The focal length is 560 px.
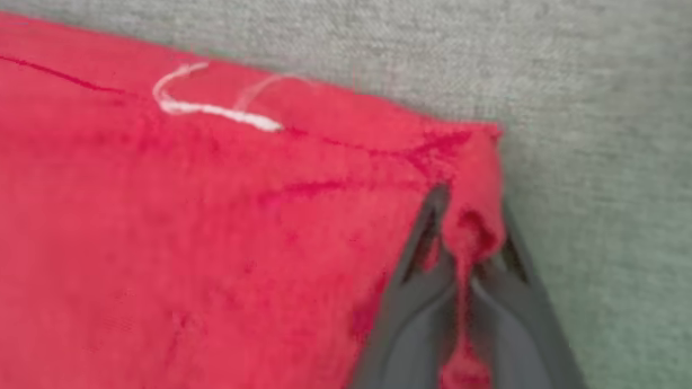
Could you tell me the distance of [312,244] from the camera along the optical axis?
113mm

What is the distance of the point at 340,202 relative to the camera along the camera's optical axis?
11.1 cm

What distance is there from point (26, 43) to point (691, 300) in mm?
148

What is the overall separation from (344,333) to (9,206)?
8.2 cm

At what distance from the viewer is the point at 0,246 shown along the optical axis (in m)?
0.14

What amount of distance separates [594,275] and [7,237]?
126mm

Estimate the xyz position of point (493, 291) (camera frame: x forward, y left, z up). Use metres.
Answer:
(0.075, -0.020, -0.013)

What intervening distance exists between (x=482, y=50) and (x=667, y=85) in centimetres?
3.5

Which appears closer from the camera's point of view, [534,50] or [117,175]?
[534,50]

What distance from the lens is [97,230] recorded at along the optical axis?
0.13 metres

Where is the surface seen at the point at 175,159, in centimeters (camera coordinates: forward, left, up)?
(12.4, 3.5, 0.7)

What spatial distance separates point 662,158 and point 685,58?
0.063 ft

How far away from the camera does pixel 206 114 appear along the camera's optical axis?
120 millimetres

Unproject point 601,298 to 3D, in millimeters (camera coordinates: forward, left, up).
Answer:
(95, -46, -19)

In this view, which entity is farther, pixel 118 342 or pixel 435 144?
pixel 118 342

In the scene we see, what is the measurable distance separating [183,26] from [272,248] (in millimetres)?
52

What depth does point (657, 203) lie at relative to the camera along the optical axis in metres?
0.09

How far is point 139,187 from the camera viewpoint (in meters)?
0.13

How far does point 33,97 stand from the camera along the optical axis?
0.14 metres

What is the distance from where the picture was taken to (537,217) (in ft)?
0.33

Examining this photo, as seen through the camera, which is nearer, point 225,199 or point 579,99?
point 579,99
